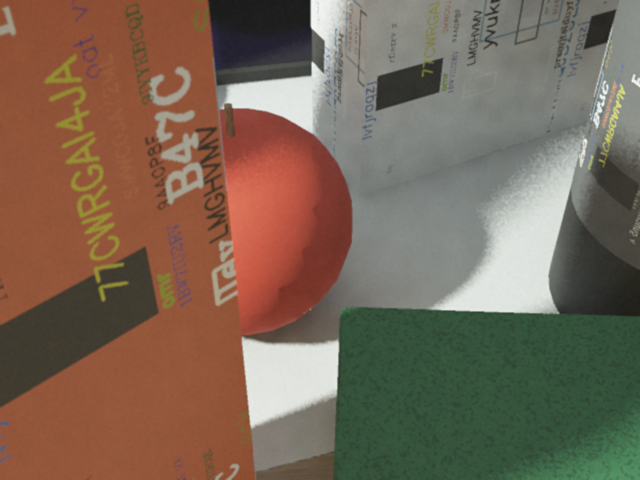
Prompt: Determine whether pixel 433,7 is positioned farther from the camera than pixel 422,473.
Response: yes

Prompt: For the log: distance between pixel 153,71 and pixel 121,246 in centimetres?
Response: 2.8 cm

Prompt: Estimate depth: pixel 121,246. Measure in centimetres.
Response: 12.6 cm

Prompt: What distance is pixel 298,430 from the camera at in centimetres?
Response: 24.7 cm

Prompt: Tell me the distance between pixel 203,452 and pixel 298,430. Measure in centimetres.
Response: 7.7 cm

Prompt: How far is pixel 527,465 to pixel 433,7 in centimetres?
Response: 15.9 cm

